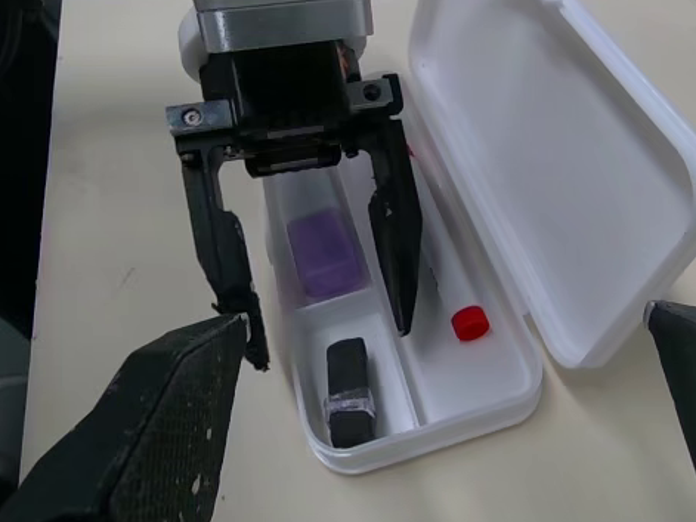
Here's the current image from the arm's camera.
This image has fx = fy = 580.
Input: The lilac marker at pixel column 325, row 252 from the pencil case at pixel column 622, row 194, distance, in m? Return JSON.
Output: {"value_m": 0.121}
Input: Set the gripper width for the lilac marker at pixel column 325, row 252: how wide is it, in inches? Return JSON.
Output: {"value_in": 1.1}
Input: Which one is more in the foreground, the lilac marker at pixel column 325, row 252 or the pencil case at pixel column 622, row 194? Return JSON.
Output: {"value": "pencil case"}
